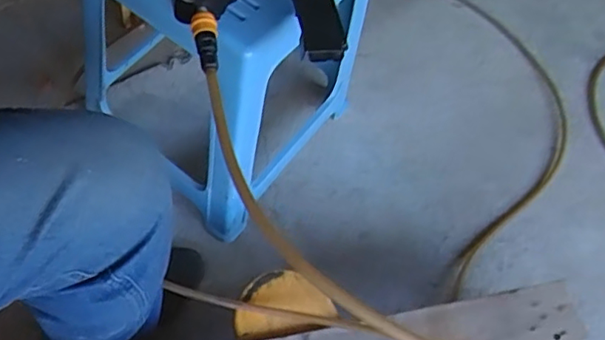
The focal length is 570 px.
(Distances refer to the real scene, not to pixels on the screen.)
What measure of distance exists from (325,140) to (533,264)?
0.421 meters

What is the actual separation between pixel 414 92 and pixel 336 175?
0.868 feet

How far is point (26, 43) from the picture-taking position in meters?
1.150

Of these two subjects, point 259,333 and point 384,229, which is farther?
point 384,229

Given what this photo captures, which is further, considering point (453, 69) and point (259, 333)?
point (453, 69)

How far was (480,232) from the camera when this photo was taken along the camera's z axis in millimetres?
1104

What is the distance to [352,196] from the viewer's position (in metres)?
1.104

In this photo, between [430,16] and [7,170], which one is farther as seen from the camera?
[430,16]

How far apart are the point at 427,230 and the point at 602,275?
1.006 feet

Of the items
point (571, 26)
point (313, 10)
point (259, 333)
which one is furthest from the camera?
point (571, 26)

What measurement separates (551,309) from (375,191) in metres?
0.360

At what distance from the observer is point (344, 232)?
1.083 meters

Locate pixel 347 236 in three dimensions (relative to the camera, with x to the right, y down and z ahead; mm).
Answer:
(77, 118, 1081)

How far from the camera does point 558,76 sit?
1324 millimetres

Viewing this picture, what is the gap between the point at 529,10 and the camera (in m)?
1.442

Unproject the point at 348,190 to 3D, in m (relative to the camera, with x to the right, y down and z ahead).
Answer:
(0.083, 0.036, 1.116)

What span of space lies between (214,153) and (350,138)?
39.9 cm

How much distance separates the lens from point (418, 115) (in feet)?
4.000

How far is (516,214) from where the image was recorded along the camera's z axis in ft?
3.751

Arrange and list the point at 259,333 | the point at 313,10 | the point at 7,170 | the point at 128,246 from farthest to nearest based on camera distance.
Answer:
1. the point at 259,333
2. the point at 313,10
3. the point at 128,246
4. the point at 7,170

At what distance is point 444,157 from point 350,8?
430 millimetres

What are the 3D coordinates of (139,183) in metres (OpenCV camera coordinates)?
(-0.143, 0.012, 0.493)

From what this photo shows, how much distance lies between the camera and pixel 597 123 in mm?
1275
